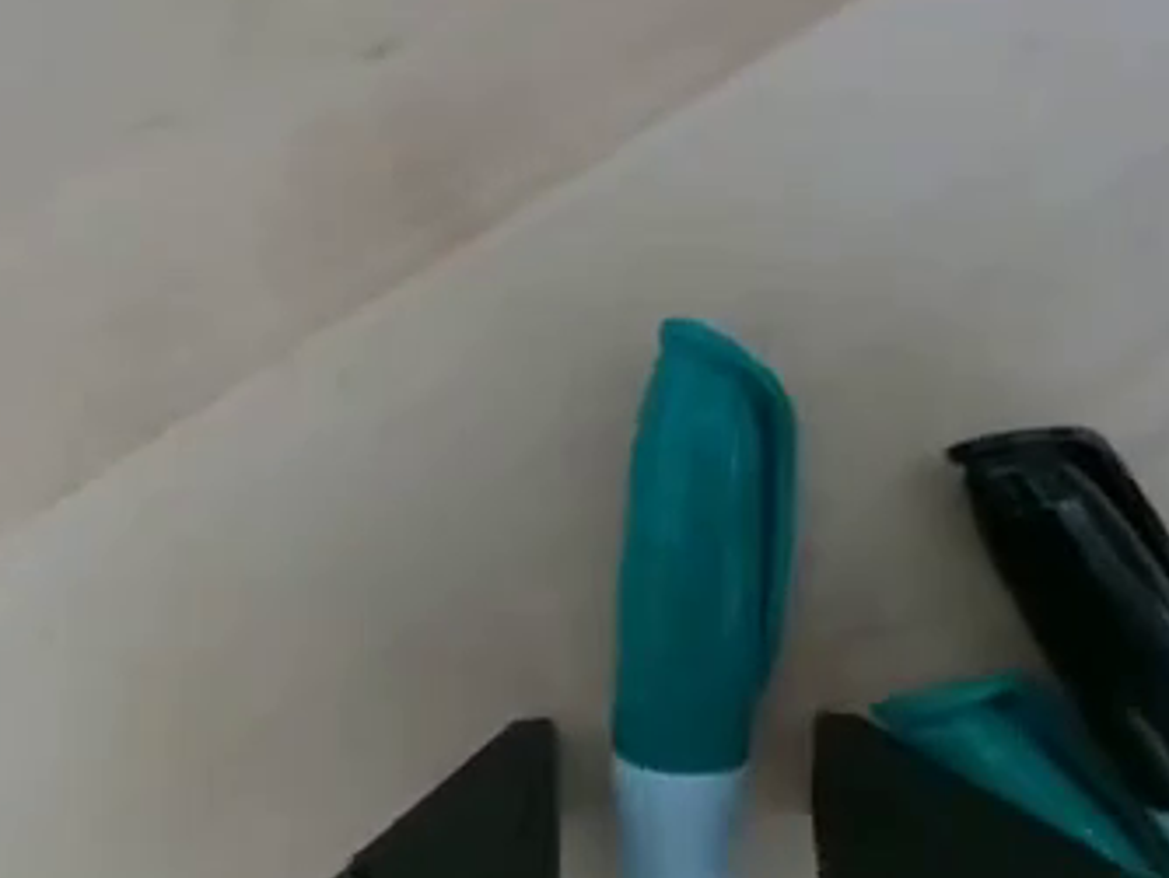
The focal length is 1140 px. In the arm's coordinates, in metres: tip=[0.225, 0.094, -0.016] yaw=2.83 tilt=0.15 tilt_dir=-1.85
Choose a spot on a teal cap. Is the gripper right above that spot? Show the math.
Teal cap: pixel (691, 620)
Going straight down, the gripper lands at: (674, 758)
Offset right in the image ~ 0.001 m
Offset up in the image ~ 0.016 m
Image right, in the arm's axes = (cos(yaw), sin(yaw)) = (cos(2.83), sin(2.83)) = (-0.952, 0.307)
Image up, in the arm's axes = (-sin(yaw), cos(yaw)) = (-0.307, -0.952)
Move = offset right * image right + offset up * image up = 0.001 * (-0.952, 0.307) + 0.016 * (-0.307, -0.952) = (-0.006, -0.015) m
Target = tip + move = (0.225, 0.094) + (-0.006, -0.015) = (0.219, 0.079) m
Distance to move = sqrt((-0.006)**2 + (-0.015)**2) = 0.016 m
Lined up (within 0.02 m)? 0.016 < 0.02, so yes
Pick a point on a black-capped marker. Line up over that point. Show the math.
Black-capped marker: pixel (1121, 662)
Going straight down, the gripper lands at: (674, 758)
Offset right in the image ~ 0.038 m
Offset up in the image ~ 0.013 m
Image right, in the arm's axes = (cos(yaw), sin(yaw)) = (cos(2.83), sin(2.83)) = (-0.952, 0.307)
Image up, in the arm's axes = (-sin(yaw), cos(yaw)) = (-0.307, -0.952)
Move = offset right * image right + offset up * image up = 0.038 * (-0.952, 0.307) + 0.013 * (-0.307, -0.952) = (-0.040, -0.001) m
Target = tip + move = (0.225, 0.094) + (-0.040, -0.001) = (0.185, 0.093) m
Distance to move = sqrt((-0.040)**2 + (-0.001)**2) = 0.040 m
Lined up already (within 0.02 m)? 0.040 >= 0.02, so no
